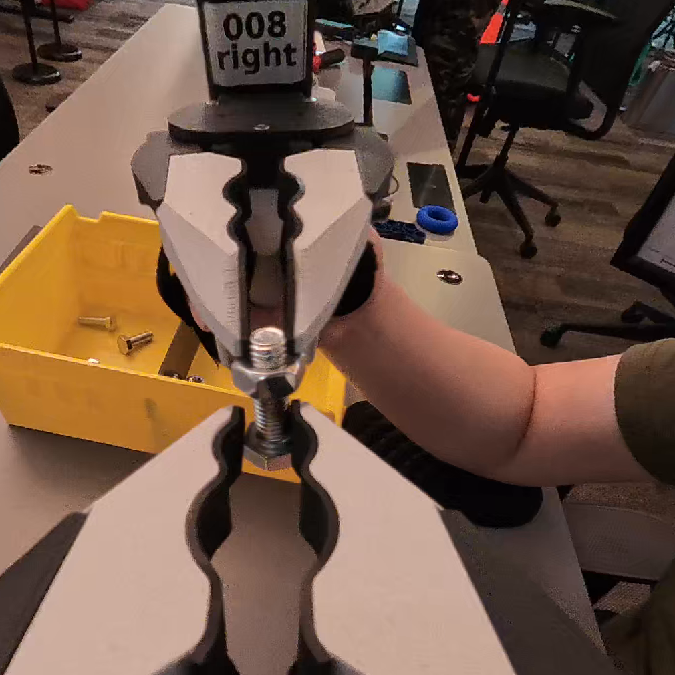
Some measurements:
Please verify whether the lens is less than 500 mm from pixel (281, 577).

yes

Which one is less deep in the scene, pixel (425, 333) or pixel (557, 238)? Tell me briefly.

Should be pixel (425, 333).

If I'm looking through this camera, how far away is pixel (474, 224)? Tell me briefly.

About 2587 mm from the camera.

